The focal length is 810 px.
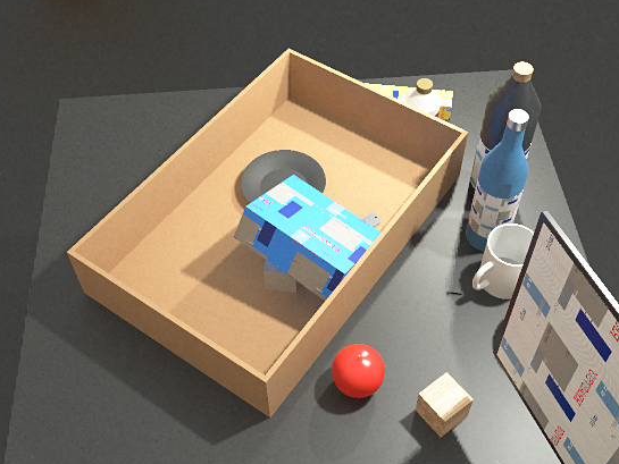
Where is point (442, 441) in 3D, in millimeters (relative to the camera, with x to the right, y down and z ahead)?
(200, 317, 1226)

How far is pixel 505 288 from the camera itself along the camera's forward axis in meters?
1.35

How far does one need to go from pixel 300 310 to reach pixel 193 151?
0.35 m

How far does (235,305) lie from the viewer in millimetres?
1372

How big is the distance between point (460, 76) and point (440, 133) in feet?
0.93

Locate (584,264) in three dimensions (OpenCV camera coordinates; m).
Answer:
(0.290, 0.035, 0.853)

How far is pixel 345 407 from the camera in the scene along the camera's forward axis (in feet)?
4.14

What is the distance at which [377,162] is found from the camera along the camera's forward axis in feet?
5.12

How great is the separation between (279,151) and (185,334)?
18.63 inches

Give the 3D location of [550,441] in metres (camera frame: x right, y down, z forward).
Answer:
(0.317, 0.277, 1.069)

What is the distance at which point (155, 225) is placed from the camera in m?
1.47

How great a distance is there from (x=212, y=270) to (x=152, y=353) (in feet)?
0.60

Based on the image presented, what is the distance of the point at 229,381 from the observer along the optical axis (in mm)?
1250

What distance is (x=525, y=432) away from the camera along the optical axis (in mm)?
1232

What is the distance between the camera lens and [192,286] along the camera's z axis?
139.6 cm

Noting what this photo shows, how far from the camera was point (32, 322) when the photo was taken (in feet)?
4.46
